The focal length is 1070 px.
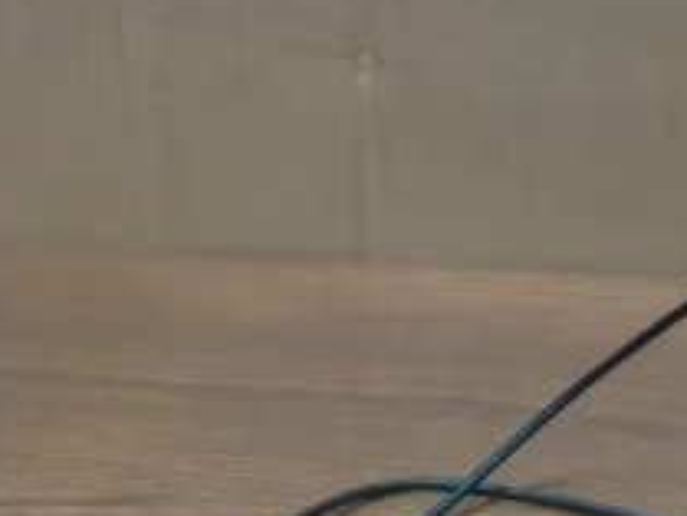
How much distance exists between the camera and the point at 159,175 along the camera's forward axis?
0.68 m

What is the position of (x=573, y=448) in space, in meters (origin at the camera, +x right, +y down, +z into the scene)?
(0.101, 0.084, 0.458)

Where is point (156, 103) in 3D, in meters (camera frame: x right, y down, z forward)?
(-0.112, -0.093, 0.664)

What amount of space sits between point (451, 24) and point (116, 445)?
0.951 ft

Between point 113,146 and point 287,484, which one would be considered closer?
point 287,484

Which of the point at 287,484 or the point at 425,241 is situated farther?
the point at 425,241

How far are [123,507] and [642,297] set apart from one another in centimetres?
31.1

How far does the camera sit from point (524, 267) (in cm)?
63.8

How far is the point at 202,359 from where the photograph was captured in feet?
1.82

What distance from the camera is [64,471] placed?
46.8cm

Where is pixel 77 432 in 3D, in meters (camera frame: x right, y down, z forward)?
(-0.121, 0.080, 0.497)

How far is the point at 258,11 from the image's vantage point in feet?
2.05

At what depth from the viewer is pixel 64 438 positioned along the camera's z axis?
49.2cm

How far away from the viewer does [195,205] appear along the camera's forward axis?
2.241 feet

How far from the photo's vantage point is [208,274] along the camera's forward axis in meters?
0.66

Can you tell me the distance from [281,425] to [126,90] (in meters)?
0.27

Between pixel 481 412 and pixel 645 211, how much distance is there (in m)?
0.19

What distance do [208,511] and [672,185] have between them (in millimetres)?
323

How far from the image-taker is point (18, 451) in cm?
48.5

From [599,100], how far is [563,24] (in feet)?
0.15
